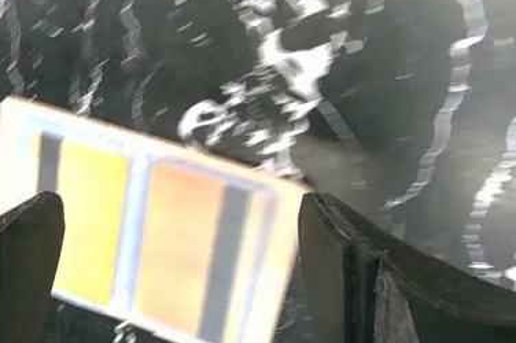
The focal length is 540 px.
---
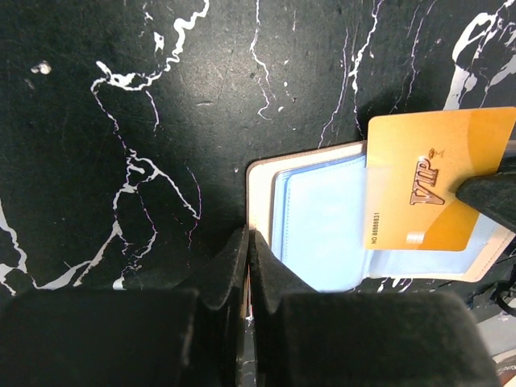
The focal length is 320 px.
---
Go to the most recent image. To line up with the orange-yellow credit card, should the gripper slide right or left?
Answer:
right
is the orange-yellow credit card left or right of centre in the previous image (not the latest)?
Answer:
left
